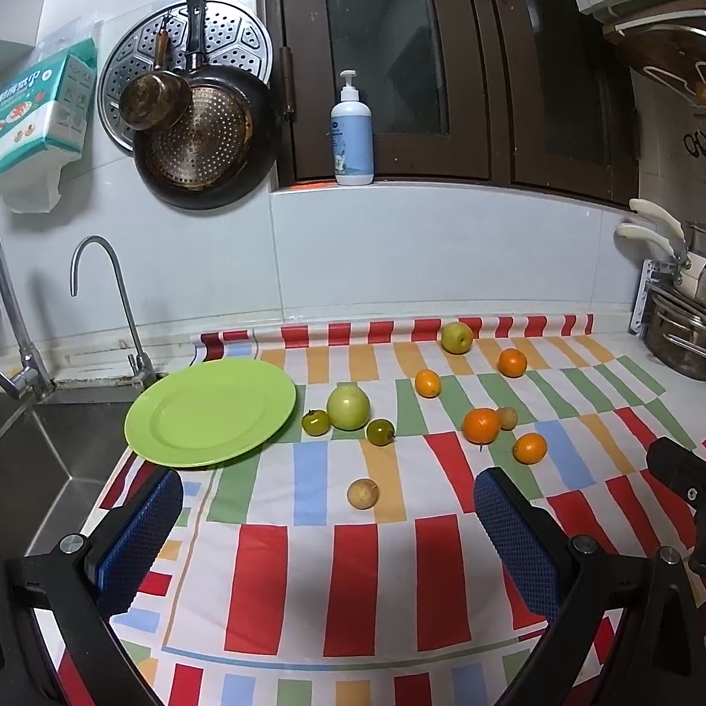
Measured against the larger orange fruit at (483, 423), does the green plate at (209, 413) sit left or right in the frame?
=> left
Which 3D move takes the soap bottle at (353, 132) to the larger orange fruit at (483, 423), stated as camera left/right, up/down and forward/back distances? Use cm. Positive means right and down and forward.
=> +12.2, +39.6, -9.4
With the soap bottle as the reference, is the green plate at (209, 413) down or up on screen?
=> down
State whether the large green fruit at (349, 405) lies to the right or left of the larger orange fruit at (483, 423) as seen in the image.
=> left
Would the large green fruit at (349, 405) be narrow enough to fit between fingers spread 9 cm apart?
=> yes
